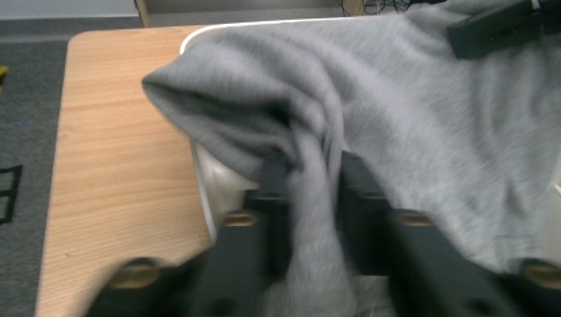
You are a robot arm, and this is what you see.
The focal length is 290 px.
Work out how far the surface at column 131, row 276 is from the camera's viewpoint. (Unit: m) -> 0.058m.
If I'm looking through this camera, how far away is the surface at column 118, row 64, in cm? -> 32.6cm.
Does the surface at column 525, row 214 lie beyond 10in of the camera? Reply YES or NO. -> NO.
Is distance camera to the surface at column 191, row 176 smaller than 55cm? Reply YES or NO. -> YES.
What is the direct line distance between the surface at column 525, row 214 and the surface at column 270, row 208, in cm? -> 19.3cm.
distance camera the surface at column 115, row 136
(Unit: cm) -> 26.7cm.
